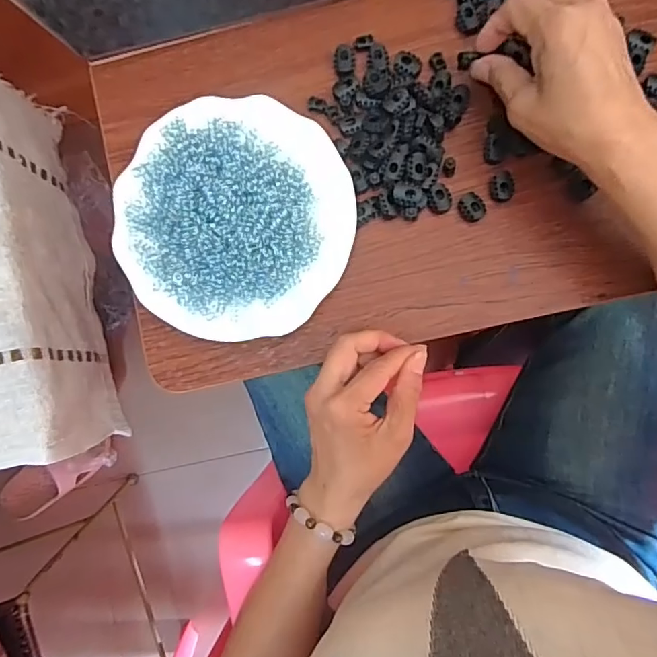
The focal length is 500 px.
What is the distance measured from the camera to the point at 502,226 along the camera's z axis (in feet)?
1.301

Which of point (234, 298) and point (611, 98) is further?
point (234, 298)

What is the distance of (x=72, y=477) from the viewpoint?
83.9 centimetres

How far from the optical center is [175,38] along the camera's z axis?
420mm

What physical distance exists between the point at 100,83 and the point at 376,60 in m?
0.232

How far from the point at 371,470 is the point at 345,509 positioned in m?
0.036

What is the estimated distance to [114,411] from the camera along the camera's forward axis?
555mm

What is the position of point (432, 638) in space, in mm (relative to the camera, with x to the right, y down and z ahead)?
(57, 171, 265)

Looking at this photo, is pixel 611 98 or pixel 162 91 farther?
pixel 162 91

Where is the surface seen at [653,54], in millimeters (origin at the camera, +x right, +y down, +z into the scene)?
(255, -214, 413)

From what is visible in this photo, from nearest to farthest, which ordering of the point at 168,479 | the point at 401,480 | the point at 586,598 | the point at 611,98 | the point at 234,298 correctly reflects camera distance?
the point at 586,598 → the point at 611,98 → the point at 234,298 → the point at 401,480 → the point at 168,479

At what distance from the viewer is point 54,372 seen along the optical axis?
0.454 meters

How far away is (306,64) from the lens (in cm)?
42.0

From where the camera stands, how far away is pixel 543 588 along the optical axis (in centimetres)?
27.0

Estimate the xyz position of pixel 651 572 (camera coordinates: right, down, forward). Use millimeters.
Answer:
(323, 245, 493)

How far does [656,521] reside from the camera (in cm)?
47.9

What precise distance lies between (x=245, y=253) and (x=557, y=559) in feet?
1.066

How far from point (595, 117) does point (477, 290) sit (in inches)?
5.26

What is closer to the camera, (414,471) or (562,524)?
(562,524)

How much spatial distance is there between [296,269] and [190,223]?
8.7 cm

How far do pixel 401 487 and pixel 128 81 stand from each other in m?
0.452

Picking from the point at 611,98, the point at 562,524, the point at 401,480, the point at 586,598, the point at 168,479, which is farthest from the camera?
the point at 168,479

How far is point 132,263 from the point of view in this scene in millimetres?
386
